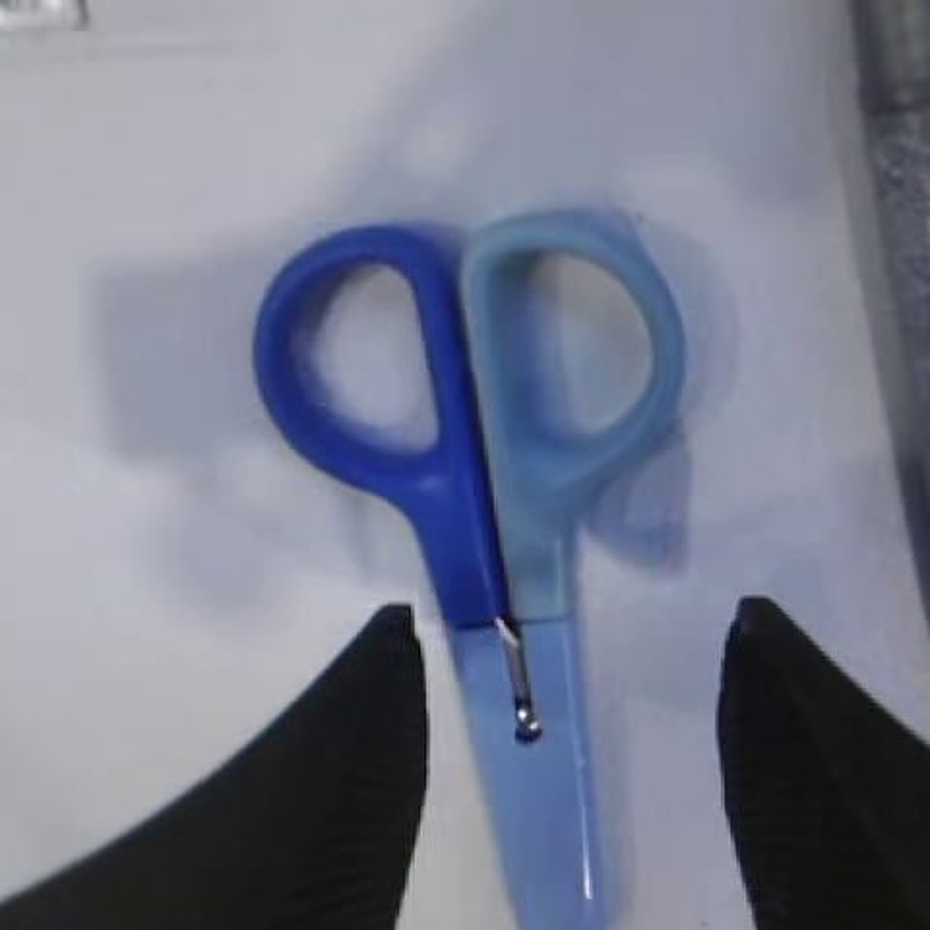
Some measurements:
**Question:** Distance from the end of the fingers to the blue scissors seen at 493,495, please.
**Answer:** roughly 2.0 centimetres

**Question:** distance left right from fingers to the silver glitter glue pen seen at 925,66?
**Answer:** 3.8 centimetres to the right

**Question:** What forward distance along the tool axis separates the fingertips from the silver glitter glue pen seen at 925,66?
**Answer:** roughly 0.6 centimetres

